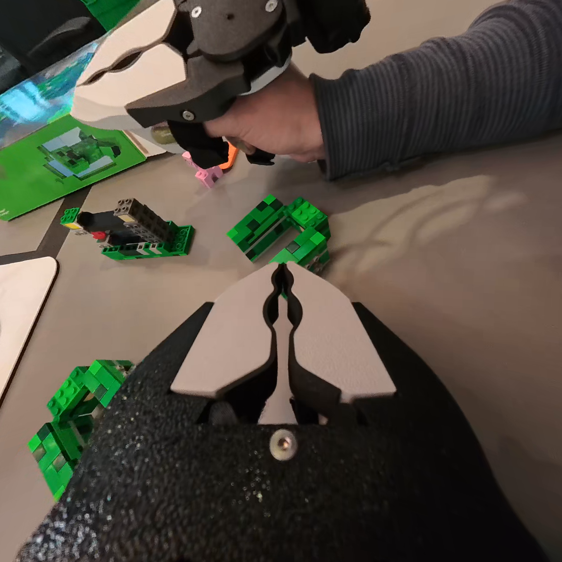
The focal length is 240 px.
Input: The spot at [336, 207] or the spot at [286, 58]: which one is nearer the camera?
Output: spot at [286, 58]
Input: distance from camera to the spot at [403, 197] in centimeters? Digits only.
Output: 19.1
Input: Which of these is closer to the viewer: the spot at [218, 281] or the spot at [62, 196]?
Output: spot at [218, 281]
